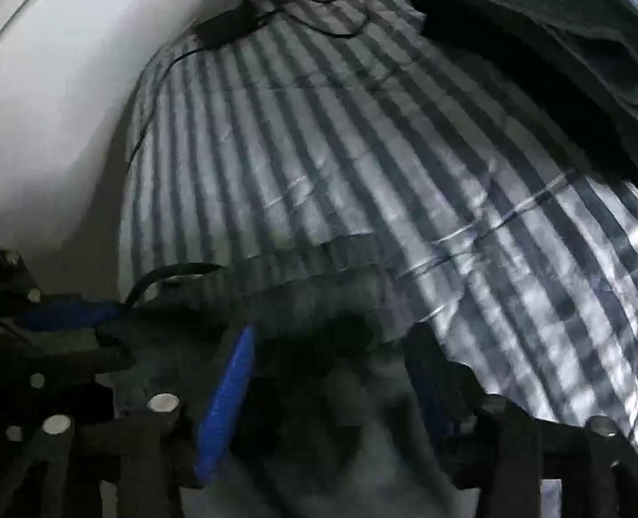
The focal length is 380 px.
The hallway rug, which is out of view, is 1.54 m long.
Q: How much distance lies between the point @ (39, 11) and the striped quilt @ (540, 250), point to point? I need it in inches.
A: 23.6 inches
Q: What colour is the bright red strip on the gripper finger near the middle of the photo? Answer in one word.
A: Blue
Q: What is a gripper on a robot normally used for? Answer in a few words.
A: Grasping and moving objects
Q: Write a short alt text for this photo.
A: Gripper over dark fabric on striped bedding
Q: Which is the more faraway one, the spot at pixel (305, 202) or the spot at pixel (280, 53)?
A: The spot at pixel (280, 53)
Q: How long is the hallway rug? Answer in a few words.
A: 1.54 m
